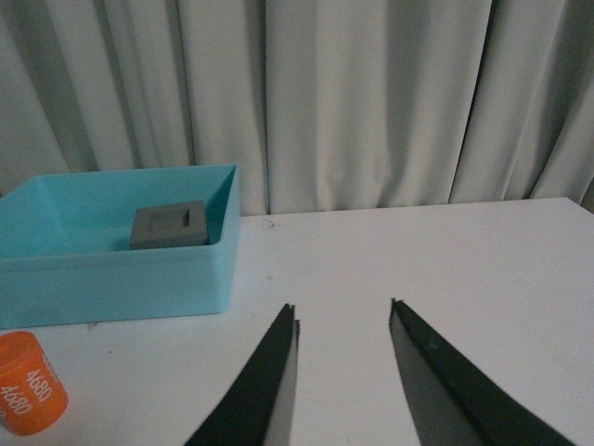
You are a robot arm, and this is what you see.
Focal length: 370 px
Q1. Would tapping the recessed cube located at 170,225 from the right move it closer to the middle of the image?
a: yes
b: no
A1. b

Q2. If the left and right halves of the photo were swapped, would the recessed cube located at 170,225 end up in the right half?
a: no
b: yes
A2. b

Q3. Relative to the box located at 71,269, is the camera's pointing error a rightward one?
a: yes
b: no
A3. a

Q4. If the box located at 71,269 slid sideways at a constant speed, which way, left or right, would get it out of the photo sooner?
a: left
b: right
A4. a

